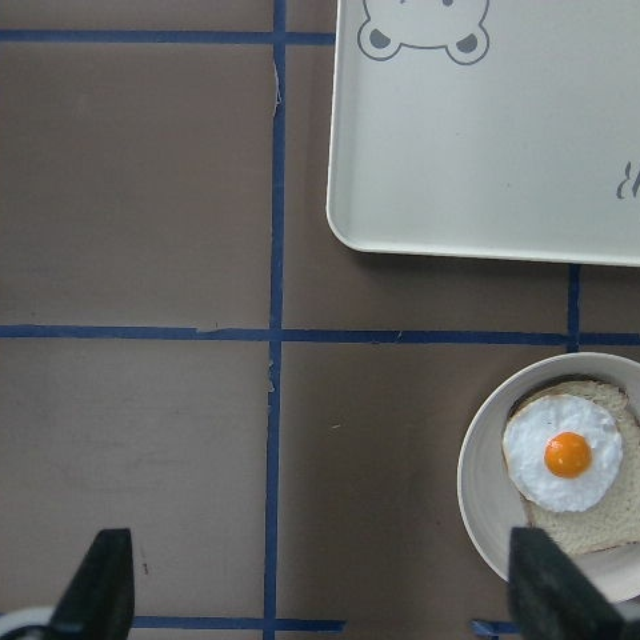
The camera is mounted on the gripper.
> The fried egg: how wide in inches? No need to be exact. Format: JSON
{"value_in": 4}
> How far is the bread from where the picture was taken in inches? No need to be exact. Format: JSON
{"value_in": 19}
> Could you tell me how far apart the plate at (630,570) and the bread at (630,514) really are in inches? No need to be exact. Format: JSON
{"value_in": 2}
